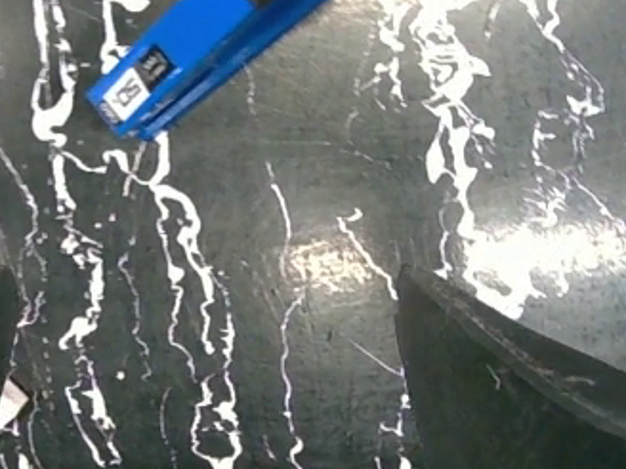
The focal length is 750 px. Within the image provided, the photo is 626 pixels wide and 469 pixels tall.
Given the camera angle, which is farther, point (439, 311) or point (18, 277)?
point (18, 277)

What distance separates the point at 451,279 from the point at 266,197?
86 millimetres

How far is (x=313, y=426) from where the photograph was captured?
0.352 m

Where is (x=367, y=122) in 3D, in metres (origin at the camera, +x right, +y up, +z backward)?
(0.022, 0.047, -0.320)

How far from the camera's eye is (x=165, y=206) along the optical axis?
13.30 inches

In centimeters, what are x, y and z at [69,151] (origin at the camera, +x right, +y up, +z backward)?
(-11.4, 3.9, -33.7)

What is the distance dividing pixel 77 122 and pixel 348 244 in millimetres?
136

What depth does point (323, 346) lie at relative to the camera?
1.127ft

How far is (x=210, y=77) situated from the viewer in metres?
0.317

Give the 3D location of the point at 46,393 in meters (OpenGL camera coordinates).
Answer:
(-0.133, -0.080, -0.365)

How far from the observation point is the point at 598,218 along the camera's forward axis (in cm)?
31.9

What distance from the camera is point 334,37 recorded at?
314 mm

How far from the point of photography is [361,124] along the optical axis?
0.321 m

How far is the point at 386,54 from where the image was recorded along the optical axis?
1.028ft

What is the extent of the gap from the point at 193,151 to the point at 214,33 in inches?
2.80

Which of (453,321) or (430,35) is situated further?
(430,35)

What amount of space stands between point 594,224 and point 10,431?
29.2 cm

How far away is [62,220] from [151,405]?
0.099 metres

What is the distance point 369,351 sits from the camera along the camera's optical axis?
0.342 meters

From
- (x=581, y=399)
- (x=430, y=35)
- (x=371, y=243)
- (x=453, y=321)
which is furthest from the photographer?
(x=371, y=243)

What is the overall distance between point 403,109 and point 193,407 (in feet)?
0.554

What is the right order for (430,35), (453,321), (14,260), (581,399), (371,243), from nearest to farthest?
(581,399) < (453,321) < (430,35) < (371,243) < (14,260)

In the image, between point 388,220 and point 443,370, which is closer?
point 443,370
